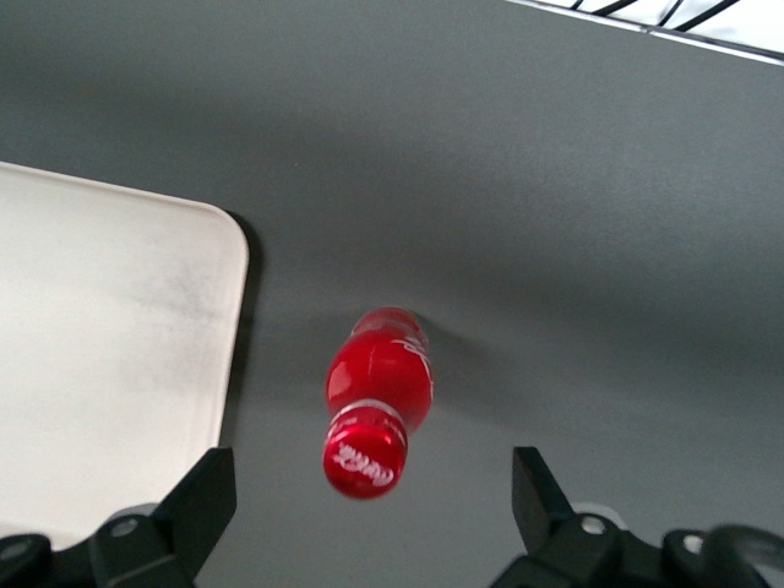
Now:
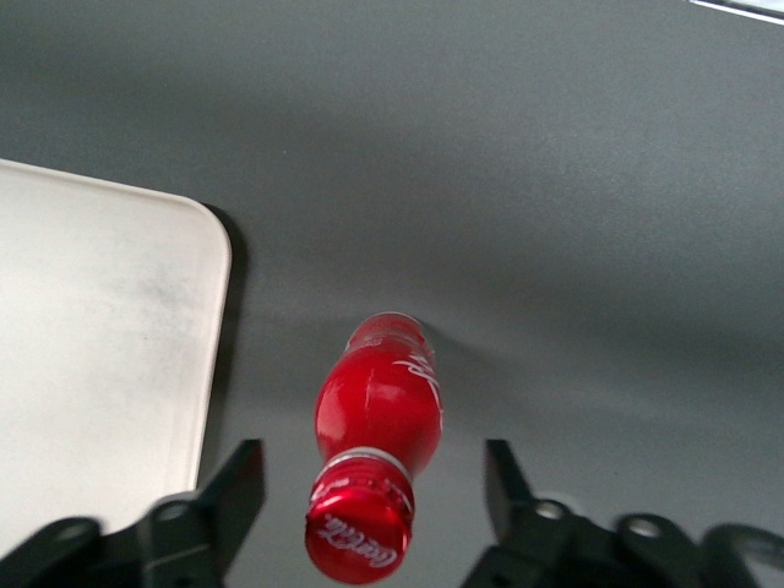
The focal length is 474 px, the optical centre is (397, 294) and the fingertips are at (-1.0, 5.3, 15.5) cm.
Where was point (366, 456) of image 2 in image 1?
[369, 406]
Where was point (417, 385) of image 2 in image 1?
[411, 359]
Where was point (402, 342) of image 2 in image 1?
[399, 327]
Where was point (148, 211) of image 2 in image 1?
[173, 216]
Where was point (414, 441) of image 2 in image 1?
[408, 401]
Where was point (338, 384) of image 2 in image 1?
[346, 358]
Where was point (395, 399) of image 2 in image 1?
[392, 368]
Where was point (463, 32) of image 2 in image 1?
[453, 59]
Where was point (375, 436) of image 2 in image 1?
[376, 392]
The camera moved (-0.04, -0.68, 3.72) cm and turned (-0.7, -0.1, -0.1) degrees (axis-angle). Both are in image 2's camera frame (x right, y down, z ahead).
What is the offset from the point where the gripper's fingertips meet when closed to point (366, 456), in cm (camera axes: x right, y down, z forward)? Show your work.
Match in image 1: (369, 406)
Lens distortion: small
With the camera's turn undone = (369, 406) rotated by (0.7, 0.1, 0.1) degrees = (370, 400)
Disparity in y = 400 − 456 = -56 px
Pixels from centre = 400 − 294 = 106 px
Depth = (focal length × move down − pixels from centre × move ahead) ÷ disparity = (474 × (-0.68) − 106 × 3.72) ÷ (-56) = (-322.32 − 394.32) ÷ (-56) = -716.64 ÷ (-56) = 12.8 cm
Right of the camera = (x − centre x) × depth ÷ focal length = (366 − 397) × 12.8 ÷ 474 = -0.8 cm
Down from the camera = (y − centre y) × depth ÷ focal length = (456 − 294) × 12.8 ÷ 474 = 4.4 cm
From the fingertips = (right, down, depth) − fingertips = (-0.8, 4.4, 12.8) − (-1.0, 5.3, 15.5) = (0.2, -0.9, -2.7) cm
Between the fingers? maybe
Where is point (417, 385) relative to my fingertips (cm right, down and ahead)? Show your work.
Match in image 1: (411, 359)
Lens distortion: small
With the camera's turn undone = (411, 359) rotated by (0.7, 0.1, 0.1) degrees = (412, 353)
Disparity in y = 353 − 385 = -32 px
Pixels from centre = 353 − 294 = 59 px
Depth = (focal length × move down − pixels from centre × move ahead) ÷ disparity = (474 × (-0.68) − 59 × 3.72) ÷ (-32) = (-322.32 − 219.48) ÷ (-32) = -541.8 ÷ (-32) = 16.9 cm
Right of the camera = (x − centre x) × depth ÷ focal length = (417 − 397) × 16.9 ÷ 474 = 0.7 cm
Down from the camera = (y − centre y) × depth ÷ focal length = (385 − 294) × 16.9 ÷ 474 = 3.2 cm
From the fingertips = (right, down, depth) − fingertips = (0.7, 3.2, 16.9) − (-1.0, 5.3, 15.5) = (1.7, -2.1, 1.4) cm
Between the fingers? no
